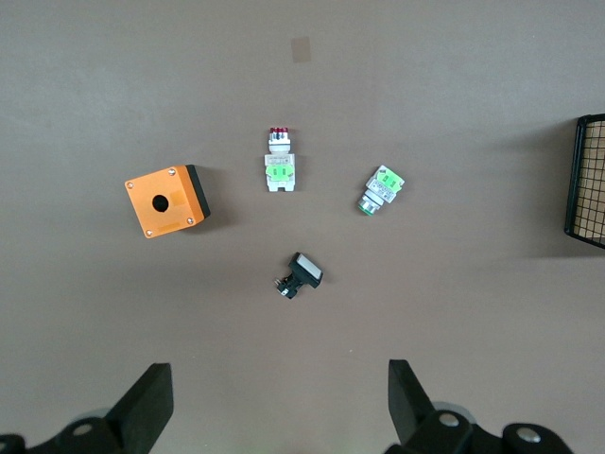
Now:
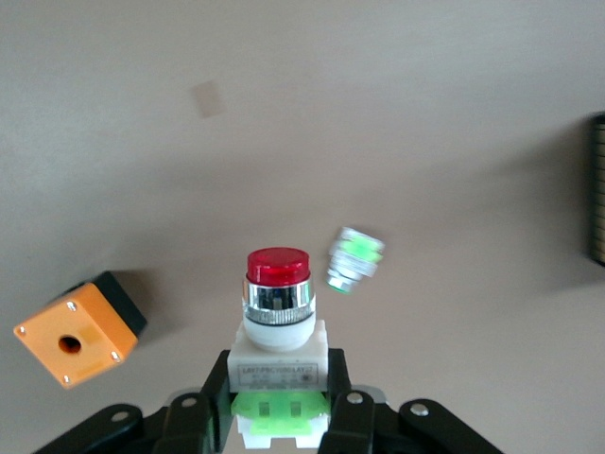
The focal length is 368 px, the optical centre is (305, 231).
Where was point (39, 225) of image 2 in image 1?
[154, 118]
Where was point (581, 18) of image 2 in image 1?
[581, 42]
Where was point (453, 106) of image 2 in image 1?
[477, 89]
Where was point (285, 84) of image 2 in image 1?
[359, 49]
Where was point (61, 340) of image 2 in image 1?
[156, 198]
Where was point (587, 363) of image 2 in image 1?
[554, 329]
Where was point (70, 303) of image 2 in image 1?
[171, 169]
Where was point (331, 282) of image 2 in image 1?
[361, 204]
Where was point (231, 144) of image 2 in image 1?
[310, 85]
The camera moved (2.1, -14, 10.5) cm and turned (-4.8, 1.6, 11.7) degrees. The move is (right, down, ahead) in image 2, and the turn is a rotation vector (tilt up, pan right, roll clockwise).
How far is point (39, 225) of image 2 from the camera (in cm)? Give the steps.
In image 1: (154, 118)
Lens distortion: small
With the camera's turn undone = (154, 118) rotated by (4.8, -1.6, -11.7) degrees = (114, 118)
Disparity in y = 118 - 225 = -107 px
Pixels from centre = 118 - 231 = -113 px
Depth = (focal length * move down - pixels from centre * move ahead) / disparity = (368 * (-14) - (-113) * 10.5) / (-107) = (-5152 - (-1186.5)) / (-107) = -3965.5 / (-107) = 37.1 cm
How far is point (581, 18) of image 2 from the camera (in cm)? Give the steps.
In image 1: (581, 42)
Lens distortion: small
With the camera's turn undone = (581, 42) rotated by (4.8, -1.6, -11.7) degrees = (531, -49)
Disparity in y = -49 - 18 = -67 px
Pixels from centre = -49 - 231 = -280 px
Depth = (focal length * move down - pixels from centre * move ahead) / disparity = (368 * (-14) - (-280) * 10.5) / (-67) = (-5152 - (-2940)) / (-67) = -2212 / (-67) = 33.0 cm
